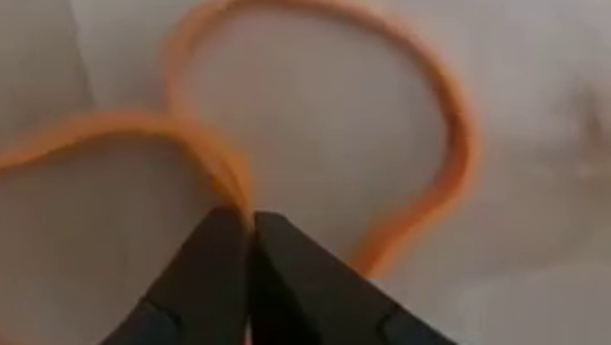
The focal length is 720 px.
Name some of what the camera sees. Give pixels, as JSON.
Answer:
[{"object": "orange band", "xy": [193, 191]}]

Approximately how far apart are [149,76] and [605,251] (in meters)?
0.074

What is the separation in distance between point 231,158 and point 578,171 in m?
0.052

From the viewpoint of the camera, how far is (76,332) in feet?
0.382

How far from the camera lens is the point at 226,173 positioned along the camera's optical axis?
0.369 feet

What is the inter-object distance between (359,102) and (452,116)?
0.014m

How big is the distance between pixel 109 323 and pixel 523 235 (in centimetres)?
6.6

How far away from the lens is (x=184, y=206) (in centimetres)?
11.3

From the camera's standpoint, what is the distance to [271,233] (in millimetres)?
97

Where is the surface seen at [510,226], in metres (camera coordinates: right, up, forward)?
(0.030, -0.008, 0.116)

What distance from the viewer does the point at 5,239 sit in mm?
113

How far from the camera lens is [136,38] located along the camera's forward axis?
10.8 cm

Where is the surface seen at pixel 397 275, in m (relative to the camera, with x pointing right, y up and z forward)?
(0.014, -0.016, 0.117)

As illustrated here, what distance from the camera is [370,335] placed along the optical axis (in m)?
0.071

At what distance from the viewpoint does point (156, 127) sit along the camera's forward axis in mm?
111
